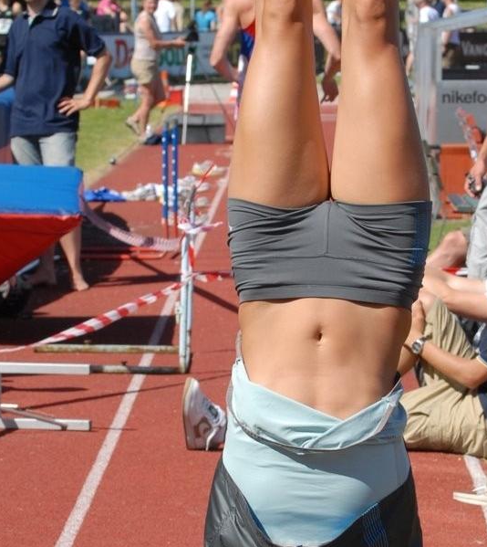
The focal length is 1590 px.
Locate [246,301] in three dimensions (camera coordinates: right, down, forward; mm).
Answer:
(7, 64, 3579)

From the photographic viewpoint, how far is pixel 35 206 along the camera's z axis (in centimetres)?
1014

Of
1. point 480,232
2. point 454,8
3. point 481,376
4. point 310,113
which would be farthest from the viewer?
point 454,8

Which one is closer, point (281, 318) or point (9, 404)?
point (281, 318)

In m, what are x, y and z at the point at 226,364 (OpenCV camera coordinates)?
(-0.11, 0.58, 10.04)

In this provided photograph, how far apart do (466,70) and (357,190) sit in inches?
589

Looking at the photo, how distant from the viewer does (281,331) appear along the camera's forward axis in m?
3.52

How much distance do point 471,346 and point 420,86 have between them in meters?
10.8

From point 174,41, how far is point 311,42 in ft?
87.9

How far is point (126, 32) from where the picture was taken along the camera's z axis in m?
35.3

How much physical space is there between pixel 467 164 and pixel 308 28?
1320 centimetres

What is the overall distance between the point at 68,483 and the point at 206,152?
51.0 ft

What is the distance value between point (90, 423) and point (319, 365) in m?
5.28

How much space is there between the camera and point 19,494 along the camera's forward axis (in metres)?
7.50

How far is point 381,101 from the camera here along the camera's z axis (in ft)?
11.1

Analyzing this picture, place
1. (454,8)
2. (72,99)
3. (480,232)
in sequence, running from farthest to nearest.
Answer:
(454,8), (72,99), (480,232)

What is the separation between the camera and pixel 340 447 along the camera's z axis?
11.4 ft

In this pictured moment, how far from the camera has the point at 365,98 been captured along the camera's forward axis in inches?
134

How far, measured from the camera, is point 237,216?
11.5 feet

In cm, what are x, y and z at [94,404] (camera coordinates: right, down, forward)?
(-85, 75, 914)

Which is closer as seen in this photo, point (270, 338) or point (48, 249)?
point (270, 338)

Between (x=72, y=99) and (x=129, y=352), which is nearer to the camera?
(x=129, y=352)

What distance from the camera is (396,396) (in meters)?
3.58
